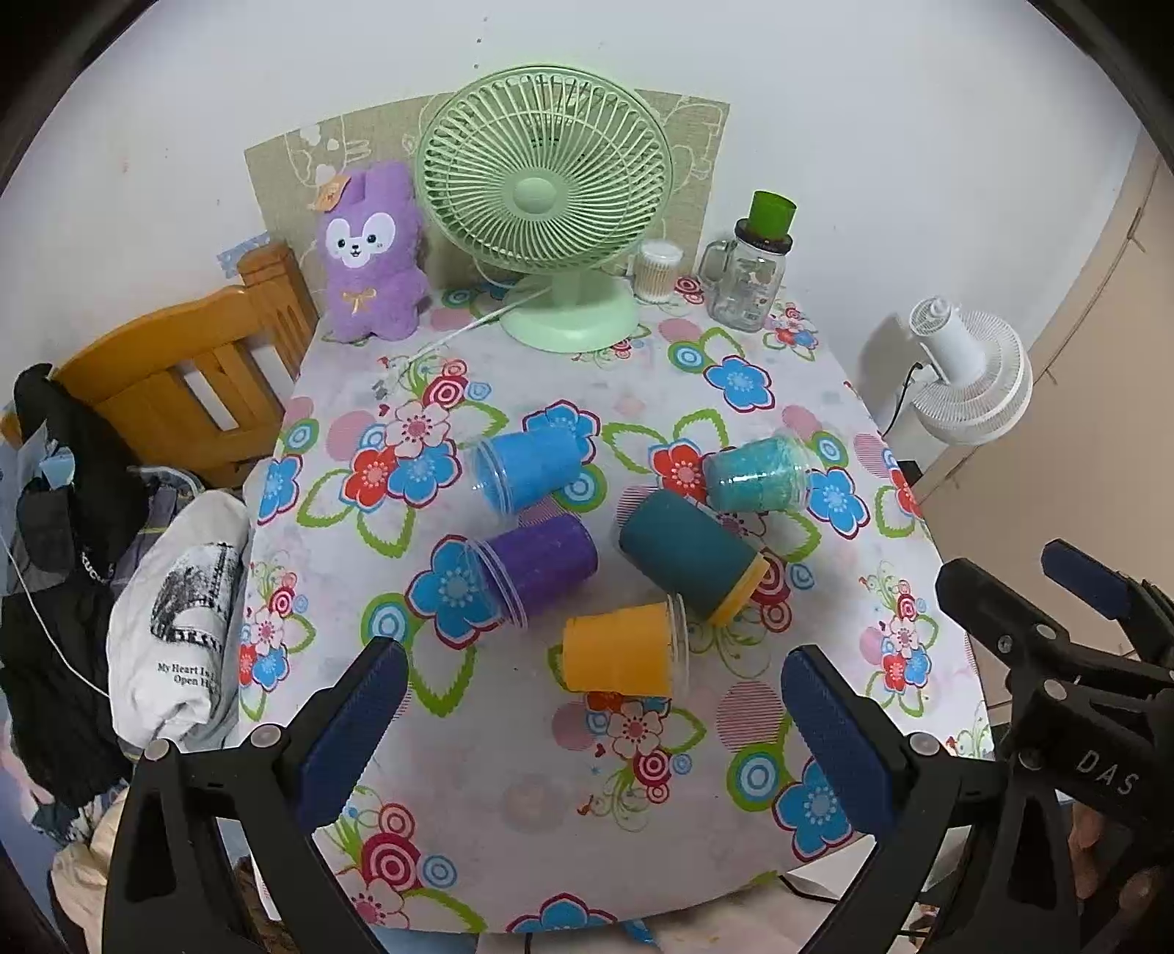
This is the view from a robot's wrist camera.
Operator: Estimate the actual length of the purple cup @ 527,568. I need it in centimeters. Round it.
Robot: Approx. 9 cm
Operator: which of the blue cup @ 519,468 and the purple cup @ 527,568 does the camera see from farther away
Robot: The blue cup
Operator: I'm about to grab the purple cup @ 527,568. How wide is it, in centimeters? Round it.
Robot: Approx. 6 cm
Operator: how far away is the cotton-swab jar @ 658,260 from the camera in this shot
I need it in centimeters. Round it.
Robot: Approx. 50 cm
